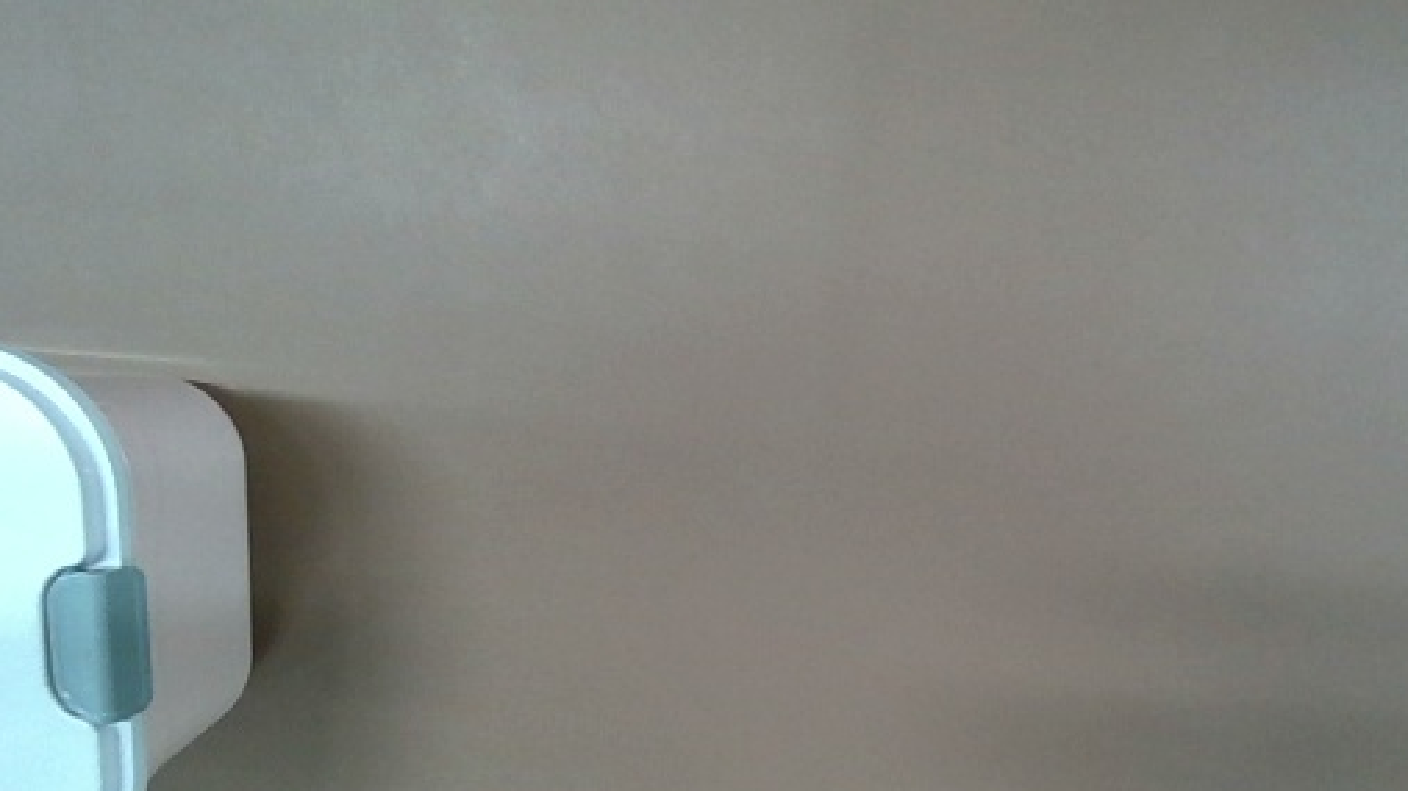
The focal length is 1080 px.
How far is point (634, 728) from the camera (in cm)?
59.2
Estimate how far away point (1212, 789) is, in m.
0.582
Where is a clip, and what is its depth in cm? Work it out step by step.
Pixel: (95, 648)
Edges: (92, 566), (101, 727)
Apparent span = sqrt((101 - 92)^2 + (727 - 566)^2) = 161 px
True span ≈ 6.7 cm
Depth = focal length * true span / apparent span = 1080 * 6.7 / 161 = 44.9 cm
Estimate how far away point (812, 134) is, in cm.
53.5
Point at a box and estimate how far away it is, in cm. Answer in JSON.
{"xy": [15, 631], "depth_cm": 43.7}
